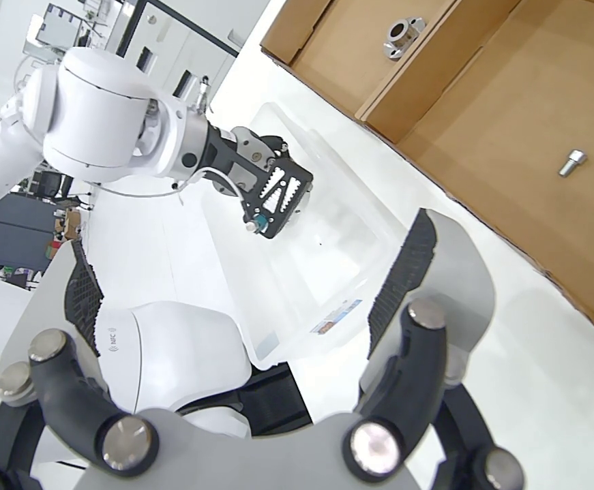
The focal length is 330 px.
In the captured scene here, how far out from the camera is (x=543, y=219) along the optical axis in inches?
11.22

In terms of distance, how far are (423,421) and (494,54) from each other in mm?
395

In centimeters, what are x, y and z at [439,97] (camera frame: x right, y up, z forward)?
(15.7, 16.5, 37.1)

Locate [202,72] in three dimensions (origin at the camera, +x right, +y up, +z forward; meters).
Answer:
(-0.304, 0.541, 0.956)

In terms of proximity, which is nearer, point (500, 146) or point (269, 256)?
point (500, 146)

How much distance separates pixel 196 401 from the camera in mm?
476

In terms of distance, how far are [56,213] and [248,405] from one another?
5.27 meters

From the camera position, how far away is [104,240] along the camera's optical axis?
160.01 inches

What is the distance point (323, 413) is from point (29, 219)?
532.6 cm

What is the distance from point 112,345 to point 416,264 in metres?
0.47

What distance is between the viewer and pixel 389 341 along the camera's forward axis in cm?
8.4

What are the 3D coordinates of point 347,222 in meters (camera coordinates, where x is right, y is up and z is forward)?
(0.058, 0.029, 0.427)

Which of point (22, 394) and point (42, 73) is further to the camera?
point (42, 73)

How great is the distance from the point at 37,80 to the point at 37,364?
264 millimetres

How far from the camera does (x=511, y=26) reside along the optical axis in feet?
1.07

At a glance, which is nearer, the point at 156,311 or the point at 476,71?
the point at 476,71

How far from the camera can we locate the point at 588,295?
10.02 inches

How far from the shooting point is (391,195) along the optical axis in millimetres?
394

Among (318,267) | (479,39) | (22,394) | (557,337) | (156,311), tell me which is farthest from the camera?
(156,311)

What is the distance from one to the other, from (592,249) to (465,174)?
0.12 meters

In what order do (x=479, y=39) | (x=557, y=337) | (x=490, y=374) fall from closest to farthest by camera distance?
(x=557, y=337), (x=490, y=374), (x=479, y=39)

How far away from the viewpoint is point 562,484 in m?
0.25

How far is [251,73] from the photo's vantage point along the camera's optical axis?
0.70 metres
